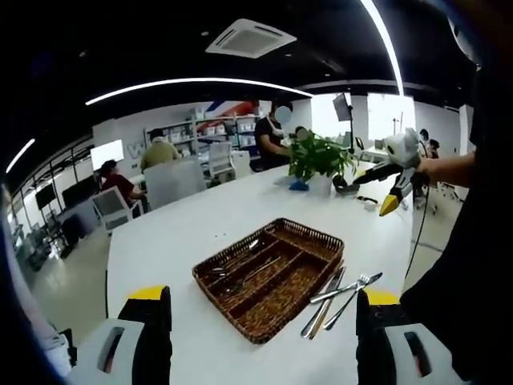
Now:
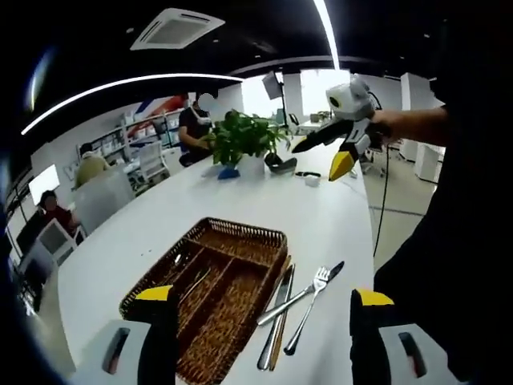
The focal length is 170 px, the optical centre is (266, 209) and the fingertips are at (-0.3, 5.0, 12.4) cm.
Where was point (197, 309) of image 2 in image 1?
[266, 283]
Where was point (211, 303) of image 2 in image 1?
[277, 281]
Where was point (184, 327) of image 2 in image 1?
[251, 294]
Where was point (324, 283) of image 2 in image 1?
[364, 284]
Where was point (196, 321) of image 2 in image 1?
[262, 291]
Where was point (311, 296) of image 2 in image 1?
[352, 291]
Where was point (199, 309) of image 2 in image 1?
[267, 283]
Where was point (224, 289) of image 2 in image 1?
[289, 273]
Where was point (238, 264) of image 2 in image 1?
[305, 256]
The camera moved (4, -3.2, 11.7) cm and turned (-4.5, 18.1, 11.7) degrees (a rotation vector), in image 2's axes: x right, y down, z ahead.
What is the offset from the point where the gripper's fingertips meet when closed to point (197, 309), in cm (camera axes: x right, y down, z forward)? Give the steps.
In image 1: (266, 283)
Lens distortion: too large to triangulate
Estimated depth ≈ 24.1 cm
Right of the camera ≈ -12.0 cm
Down from the camera ≈ 17.4 cm
Offset = (right, down, depth) - fingertips = (-12.0, 17.4, 24.1) - (-0.3, 5.0, 12.4) = (-11.7, 12.4, 11.7) cm
Between the fingers? no
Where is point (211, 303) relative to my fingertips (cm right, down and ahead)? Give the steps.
In image 1: (277, 281)
Lens distortion: too large to triangulate
Estimated depth ≈ 26.9 cm
Right of the camera ≈ -10.3 cm
Down from the camera ≈ 17.6 cm
Offset = (right, down, depth) - fingertips = (-10.3, 17.6, 26.9) - (-0.3, 5.0, 12.4) = (-10.0, 12.6, 14.5) cm
Between the fingers? no
